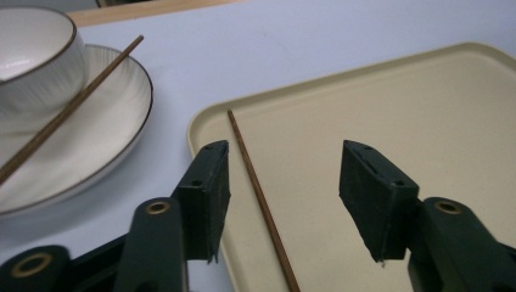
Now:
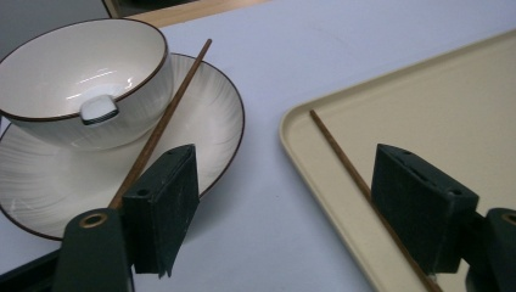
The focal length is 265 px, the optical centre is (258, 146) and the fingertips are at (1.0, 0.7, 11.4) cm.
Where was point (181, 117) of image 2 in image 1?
[98, 108]
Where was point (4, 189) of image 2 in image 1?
out of view
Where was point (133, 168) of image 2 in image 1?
[19, 153]
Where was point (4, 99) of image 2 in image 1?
out of view
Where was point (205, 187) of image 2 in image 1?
[80, 179]
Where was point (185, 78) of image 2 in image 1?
[103, 71]
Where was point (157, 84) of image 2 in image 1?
[54, 73]
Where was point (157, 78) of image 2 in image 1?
[53, 67]
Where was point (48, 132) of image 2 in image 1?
out of view
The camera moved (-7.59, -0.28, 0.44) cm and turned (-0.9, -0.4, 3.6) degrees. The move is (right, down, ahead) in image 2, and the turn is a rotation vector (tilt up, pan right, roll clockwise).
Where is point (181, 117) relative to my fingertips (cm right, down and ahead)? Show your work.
Match in image 1: (98, 108)
Lens distortion: small
Without the rotation = (98, 108) rotated by (0.9, 0.4, -3.6) degrees = (98, 114)
Shift in x = 98 - 181 = -83 px
Pixels from centre = 98 - 258 = -160 px
Depth = (focal length * move right - pixels from centre * move ahead) / shift = (265 * (-7.59) - (-160) * 0.44) / (-83) = (-2011.35 - (-70.4)) / (-83) = -1940.95 / (-83) = 23.4 cm
Right of the camera = (x - centre x) * depth / focal length = (181 - 258) * 23.4 / 265 = -6.8 cm
Down from the camera = (y - centre y) * depth / focal length = (117 - 146) * 23.4 / 265 = -2.6 cm
From the fingertips = (right, down, depth) - fingertips = (-6.8, -2.6, 23.4) - (1.0, 0.7, 11.4) = (-7.8, -3.3, 12.0) cm
Is that point where the fingertips would close? no
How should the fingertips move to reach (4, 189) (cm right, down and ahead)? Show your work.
Match in image 1: out of view, so can't triangulate
Estimated depth: about 17.5 cm
Right of the camera = (x - centre x) * depth / focal length = (4 - 258) * 17.5 / 265 = -16.8 cm
Down from the camera = (y - centre y) * depth / focal length = (189 - 146) * 17.5 / 265 = 2.8 cm
From the fingertips = (right, down, depth) - fingertips = (-16.8, 2.8, 17.5) - (1.0, 0.7, 11.4) = (-17.8, 2.1, 6.1) cm
Is that point where the fingertips would close? no
